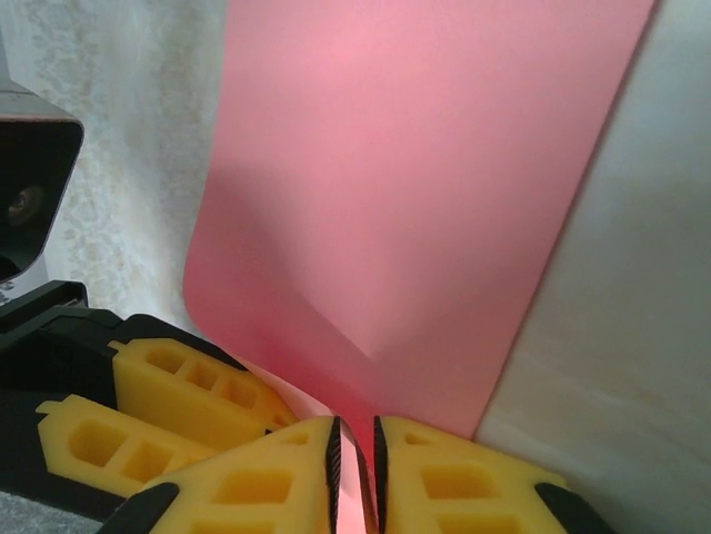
Question: how much do we translate the arm in the plane at right angles to the fingers to target the black housing at pixel (32, 177)
Round it. Answer in a sentence.
Answer: Aiming the tool tip at the black housing at pixel (32, 177) without moving forward requires 7 centimeters left and 5 centimeters up.

Question: The black housing at pixel (32, 177): still ahead of the fingertips after they advance 6 centimeters in the direction they face? Write 1 for yes and 0 for no.
Answer: 0

